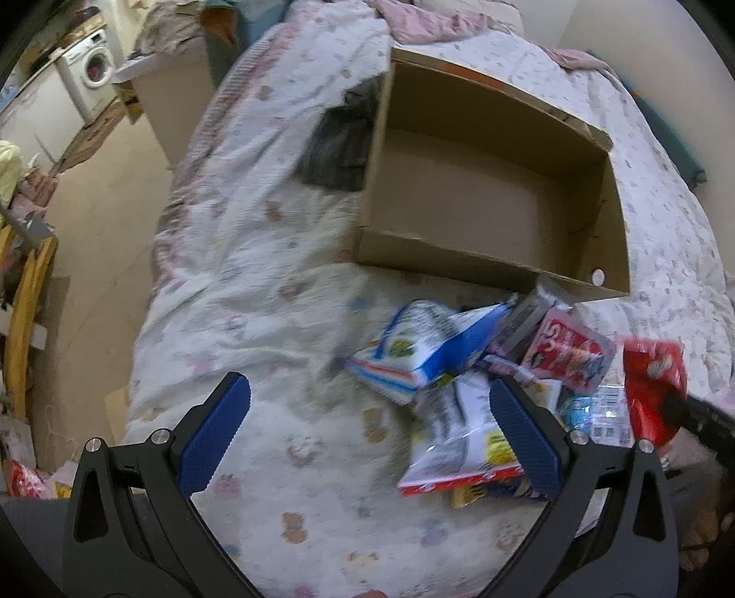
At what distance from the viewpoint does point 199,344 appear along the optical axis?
0.714 ft

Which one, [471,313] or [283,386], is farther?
[283,386]

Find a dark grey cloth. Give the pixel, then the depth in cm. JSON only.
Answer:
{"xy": [340, 142], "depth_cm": 27.8}

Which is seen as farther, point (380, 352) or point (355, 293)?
point (355, 293)

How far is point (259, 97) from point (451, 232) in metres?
0.308

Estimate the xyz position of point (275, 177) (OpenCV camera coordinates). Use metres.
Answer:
(-0.107, -0.134, 0.291)

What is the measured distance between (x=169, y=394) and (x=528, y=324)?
30.7cm

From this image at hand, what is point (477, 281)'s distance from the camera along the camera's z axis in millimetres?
261

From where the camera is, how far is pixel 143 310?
0.692m

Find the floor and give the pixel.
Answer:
(100, 220)

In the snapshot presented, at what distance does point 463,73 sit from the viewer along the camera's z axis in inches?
12.61

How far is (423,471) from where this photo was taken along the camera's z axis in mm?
152

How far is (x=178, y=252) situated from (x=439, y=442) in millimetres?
316

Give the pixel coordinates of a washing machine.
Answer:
(91, 69)

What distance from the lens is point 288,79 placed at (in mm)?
314

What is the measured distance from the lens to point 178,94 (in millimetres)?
476

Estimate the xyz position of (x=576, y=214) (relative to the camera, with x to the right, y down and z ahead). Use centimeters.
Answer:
(27.2, -10.7, 28.9)

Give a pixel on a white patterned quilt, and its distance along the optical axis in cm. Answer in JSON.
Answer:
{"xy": [257, 295], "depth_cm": 23.9}

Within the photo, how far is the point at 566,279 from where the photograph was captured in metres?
0.188

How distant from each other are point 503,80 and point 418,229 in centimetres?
54.5

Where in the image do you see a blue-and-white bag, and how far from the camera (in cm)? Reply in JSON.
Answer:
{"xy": [428, 349], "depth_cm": 17.8}
